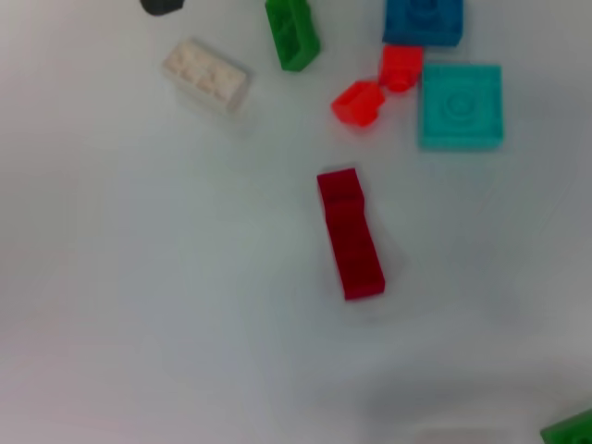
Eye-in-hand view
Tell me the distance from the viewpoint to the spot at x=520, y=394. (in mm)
About 212 millimetres.
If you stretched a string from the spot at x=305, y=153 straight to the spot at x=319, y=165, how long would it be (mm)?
About 8 millimetres.
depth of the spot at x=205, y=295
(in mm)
About 220 millimetres.
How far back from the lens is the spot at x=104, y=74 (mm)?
About 241 millimetres.
